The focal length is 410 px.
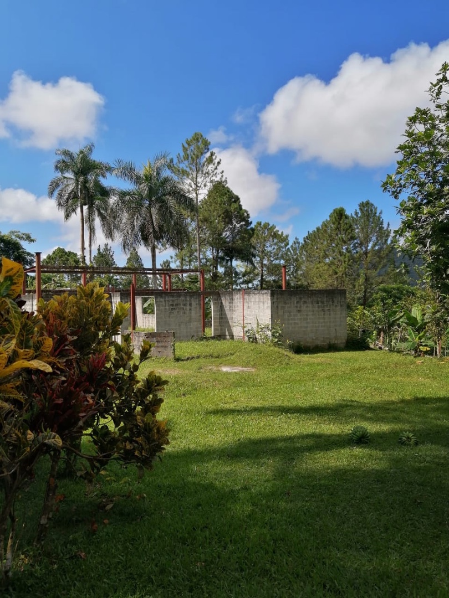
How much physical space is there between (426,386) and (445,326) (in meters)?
5.06

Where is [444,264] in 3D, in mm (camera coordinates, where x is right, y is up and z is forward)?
(2129, 336, 3949)

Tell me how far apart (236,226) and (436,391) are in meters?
24.1

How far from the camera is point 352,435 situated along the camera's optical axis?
4.55 metres

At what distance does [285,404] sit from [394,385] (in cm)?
275

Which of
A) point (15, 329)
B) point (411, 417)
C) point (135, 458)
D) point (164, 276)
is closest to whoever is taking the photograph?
point (15, 329)

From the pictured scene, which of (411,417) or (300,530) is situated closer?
(300,530)

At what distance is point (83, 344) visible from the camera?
2643mm

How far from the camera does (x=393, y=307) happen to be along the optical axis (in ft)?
47.6

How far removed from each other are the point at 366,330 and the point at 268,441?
12.0 metres

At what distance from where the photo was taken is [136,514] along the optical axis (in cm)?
299

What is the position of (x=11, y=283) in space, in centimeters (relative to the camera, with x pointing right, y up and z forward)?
(-91, 7, 174)

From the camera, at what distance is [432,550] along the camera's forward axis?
250 centimetres

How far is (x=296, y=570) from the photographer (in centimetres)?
232

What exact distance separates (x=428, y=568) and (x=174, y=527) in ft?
5.14

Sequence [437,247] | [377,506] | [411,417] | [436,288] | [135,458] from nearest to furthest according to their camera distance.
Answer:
1. [135,458]
2. [377,506]
3. [437,247]
4. [436,288]
5. [411,417]

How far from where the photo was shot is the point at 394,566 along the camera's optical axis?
7.61 ft

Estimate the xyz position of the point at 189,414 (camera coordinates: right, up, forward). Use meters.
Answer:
(-0.49, -1.63, 5.73)

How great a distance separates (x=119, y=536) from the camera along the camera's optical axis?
2.69 meters

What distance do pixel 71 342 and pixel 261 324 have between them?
10495 mm

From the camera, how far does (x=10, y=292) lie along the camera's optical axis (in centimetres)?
177

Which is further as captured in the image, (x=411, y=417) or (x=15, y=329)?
(x=411, y=417)

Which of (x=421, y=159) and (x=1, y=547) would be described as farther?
(x=421, y=159)
